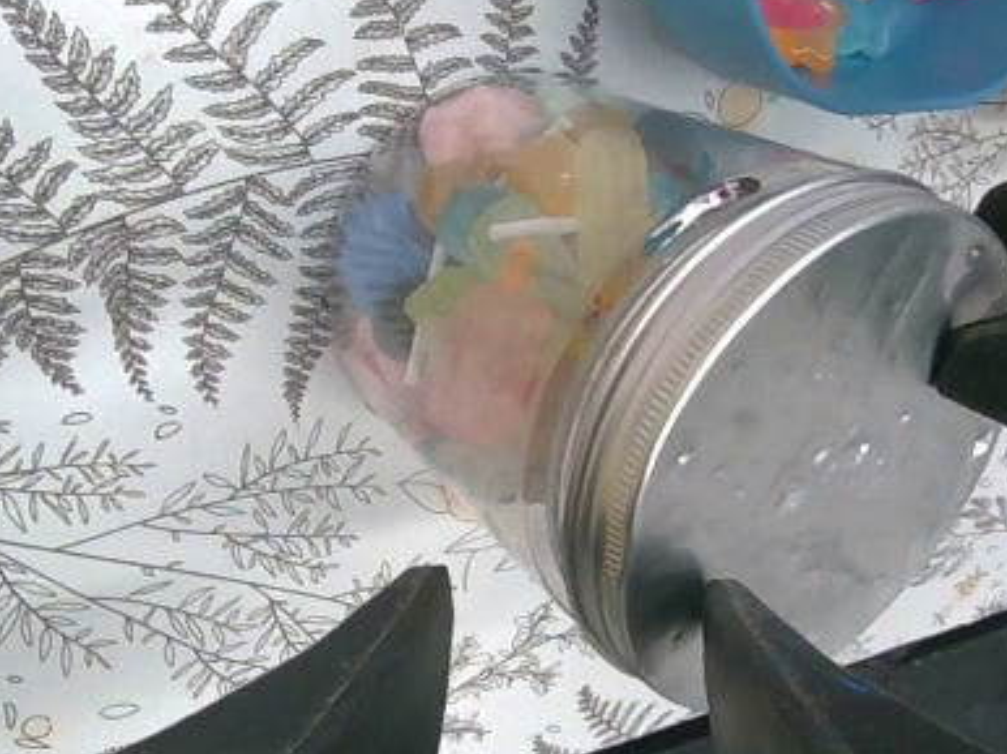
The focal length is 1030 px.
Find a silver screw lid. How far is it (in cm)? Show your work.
Position in the image: (755, 437)
Edge pixels: (615, 663), (935, 202)
Apparent size = sqrt((935 - 615)^2 + (663 - 202)^2) = 561 px
True size ≈ 7.6 cm
Distance from the camera = focal length * true size / apparent size = 1030 * 7.6 / 561 = 14.0 cm
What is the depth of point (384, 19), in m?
0.19
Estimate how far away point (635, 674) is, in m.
0.15
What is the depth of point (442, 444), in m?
0.17
